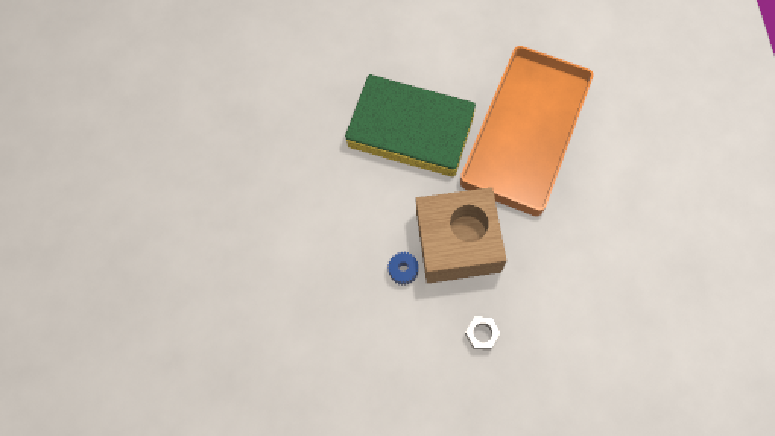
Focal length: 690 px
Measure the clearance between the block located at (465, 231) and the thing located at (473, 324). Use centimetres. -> 3.7 cm
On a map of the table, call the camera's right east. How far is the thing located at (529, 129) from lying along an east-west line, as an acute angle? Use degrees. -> 66°
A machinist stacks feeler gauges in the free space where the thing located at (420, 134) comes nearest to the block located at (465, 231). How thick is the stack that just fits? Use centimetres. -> 3.0 cm
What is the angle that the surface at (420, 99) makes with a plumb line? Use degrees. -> 90°
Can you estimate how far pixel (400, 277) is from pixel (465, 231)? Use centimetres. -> 7.2 cm
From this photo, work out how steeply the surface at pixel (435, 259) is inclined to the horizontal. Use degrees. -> 0°
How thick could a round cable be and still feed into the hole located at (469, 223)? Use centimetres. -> 3.3 cm
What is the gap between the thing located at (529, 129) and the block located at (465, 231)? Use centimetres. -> 0.5 cm
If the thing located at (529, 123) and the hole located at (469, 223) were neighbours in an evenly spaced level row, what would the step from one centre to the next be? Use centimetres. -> 12.2 cm
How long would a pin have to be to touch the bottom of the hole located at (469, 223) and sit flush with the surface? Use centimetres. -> 3.4 cm
